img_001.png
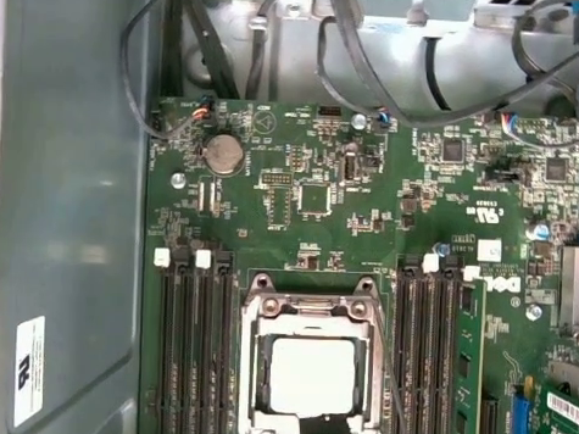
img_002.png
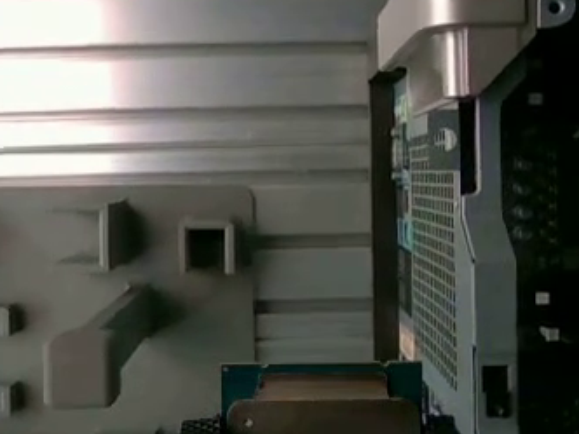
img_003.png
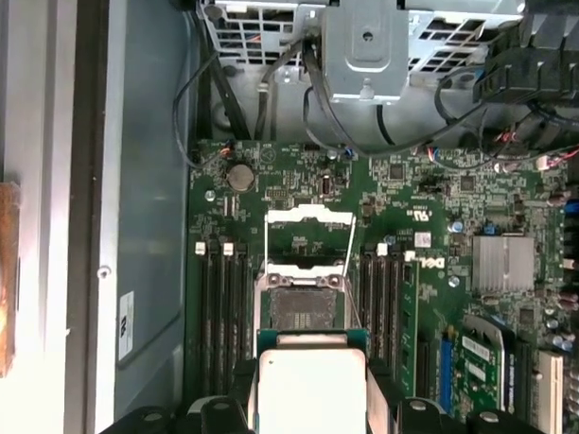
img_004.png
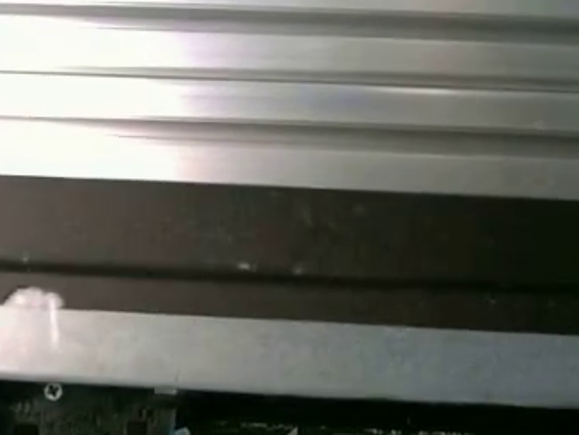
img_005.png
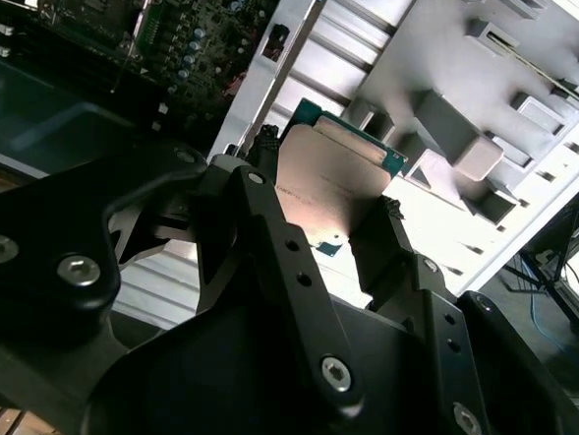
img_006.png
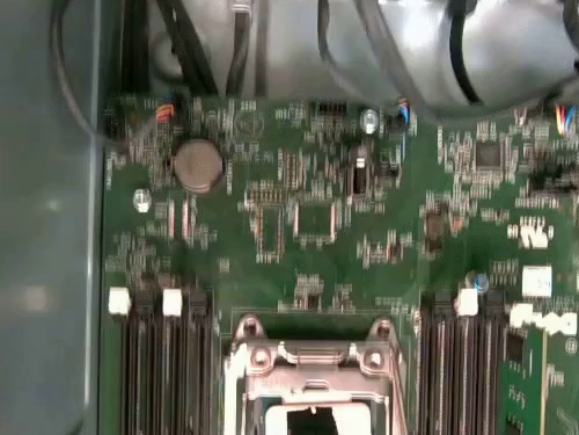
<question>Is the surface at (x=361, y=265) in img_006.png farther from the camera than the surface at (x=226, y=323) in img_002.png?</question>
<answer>No</answer>
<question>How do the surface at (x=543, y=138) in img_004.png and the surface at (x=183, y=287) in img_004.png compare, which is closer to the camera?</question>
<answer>surface at (x=183, y=287) in img_004.png</answer>
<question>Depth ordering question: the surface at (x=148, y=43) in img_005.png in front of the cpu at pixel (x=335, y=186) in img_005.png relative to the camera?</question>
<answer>No</answer>
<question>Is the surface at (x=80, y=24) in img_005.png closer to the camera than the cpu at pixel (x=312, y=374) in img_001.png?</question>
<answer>No</answer>
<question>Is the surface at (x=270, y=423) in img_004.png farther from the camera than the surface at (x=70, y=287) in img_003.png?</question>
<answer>Yes</answer>
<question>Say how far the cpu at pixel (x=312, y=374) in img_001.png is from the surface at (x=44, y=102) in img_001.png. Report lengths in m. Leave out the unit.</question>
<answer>0.175</answer>
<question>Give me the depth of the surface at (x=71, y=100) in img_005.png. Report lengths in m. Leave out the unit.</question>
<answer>0.375</answer>
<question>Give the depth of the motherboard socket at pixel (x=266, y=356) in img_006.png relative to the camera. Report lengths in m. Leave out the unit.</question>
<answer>0.183</answer>
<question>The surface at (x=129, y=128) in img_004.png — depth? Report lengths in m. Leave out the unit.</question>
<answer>0.249</answer>
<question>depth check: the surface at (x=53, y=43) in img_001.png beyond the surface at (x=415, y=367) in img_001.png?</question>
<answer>No</answer>
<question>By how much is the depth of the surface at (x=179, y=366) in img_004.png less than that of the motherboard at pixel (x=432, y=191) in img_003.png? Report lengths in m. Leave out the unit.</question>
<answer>0.230</answer>
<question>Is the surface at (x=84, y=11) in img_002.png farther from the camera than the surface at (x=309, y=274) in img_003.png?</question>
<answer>Yes</answer>
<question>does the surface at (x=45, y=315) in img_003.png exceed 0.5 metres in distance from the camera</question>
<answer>No</answer>
